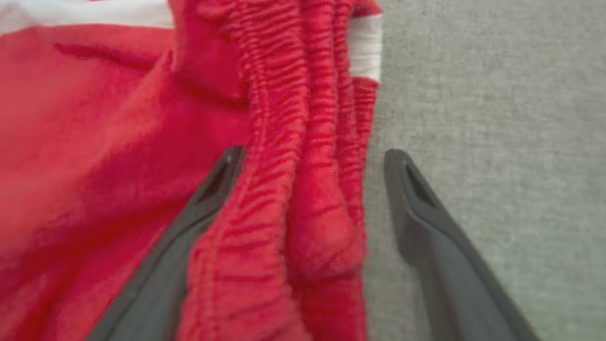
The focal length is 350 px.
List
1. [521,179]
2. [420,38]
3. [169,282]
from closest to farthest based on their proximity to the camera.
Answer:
[169,282]
[521,179]
[420,38]

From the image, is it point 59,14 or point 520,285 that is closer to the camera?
point 520,285

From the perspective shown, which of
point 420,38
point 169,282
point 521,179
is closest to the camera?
point 169,282

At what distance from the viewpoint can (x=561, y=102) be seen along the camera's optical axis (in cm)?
9.9

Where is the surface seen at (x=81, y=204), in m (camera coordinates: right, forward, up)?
(-0.058, 0.094, -0.009)

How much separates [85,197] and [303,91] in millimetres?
64

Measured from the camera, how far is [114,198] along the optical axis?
0.096m

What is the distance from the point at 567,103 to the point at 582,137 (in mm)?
12

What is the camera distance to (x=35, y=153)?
114mm

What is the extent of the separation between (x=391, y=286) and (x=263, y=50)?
6.5 cm

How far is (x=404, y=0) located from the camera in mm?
136

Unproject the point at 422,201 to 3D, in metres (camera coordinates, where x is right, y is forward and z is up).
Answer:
(0.029, 0.085, -0.007)

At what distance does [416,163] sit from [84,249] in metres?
0.092

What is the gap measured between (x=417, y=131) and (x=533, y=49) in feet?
0.180

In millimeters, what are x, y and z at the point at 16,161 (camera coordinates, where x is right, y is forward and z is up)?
(-91, 113, 3)

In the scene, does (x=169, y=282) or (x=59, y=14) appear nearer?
(x=169, y=282)

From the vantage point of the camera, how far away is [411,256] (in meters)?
0.082

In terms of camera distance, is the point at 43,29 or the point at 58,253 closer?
the point at 58,253

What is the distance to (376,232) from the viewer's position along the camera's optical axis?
0.298 ft

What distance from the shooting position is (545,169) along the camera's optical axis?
0.293ft

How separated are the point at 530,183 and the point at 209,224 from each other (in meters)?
0.081

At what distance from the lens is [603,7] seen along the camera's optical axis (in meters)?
0.118

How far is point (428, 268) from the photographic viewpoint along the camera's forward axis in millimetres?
74
